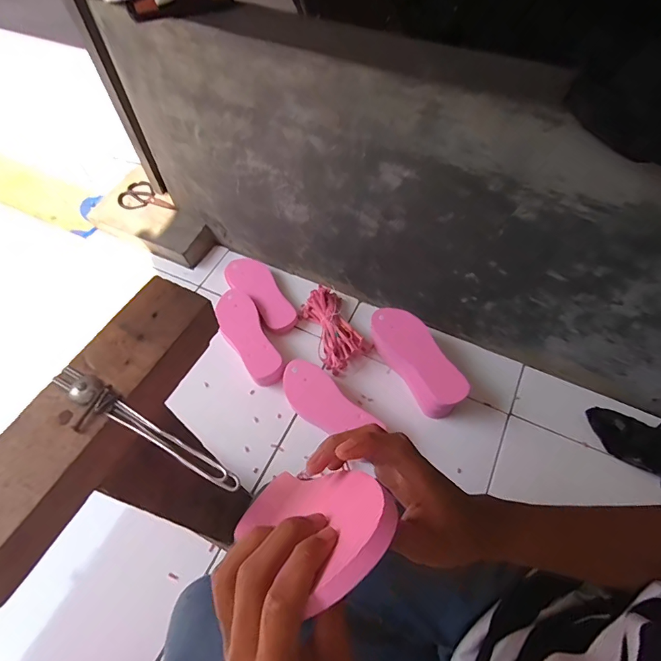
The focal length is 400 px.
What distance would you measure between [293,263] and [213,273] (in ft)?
0.692

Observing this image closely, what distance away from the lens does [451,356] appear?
2.819ft

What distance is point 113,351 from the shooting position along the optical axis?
0.903ft

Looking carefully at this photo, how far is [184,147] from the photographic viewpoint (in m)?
0.848

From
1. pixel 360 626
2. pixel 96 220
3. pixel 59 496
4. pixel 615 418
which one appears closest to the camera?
pixel 59 496

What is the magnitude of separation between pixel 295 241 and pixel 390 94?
40.3 centimetres

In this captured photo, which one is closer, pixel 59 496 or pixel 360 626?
pixel 59 496

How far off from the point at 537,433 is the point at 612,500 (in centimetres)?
16.1

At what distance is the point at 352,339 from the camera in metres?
0.865

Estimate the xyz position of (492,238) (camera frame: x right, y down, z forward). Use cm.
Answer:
(27.0, -15.3, 66.6)

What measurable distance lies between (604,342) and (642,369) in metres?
0.087

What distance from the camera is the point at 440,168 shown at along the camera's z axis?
61.9cm

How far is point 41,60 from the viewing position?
1625 mm

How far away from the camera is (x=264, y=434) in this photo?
2.667 feet

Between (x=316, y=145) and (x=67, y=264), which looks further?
(x=67, y=264)

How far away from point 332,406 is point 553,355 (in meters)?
0.452

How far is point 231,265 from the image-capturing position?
1011mm

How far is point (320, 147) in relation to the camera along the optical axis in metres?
0.693

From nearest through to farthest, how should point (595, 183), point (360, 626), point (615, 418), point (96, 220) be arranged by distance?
1. point (360, 626)
2. point (595, 183)
3. point (615, 418)
4. point (96, 220)

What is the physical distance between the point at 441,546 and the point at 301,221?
28.03 inches

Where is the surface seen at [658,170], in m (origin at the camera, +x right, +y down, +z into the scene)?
(0.374, -0.182, 0.455)

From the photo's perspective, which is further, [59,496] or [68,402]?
[68,402]

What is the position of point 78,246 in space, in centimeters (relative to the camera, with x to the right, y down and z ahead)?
(-78.4, -26.2, 124.1)
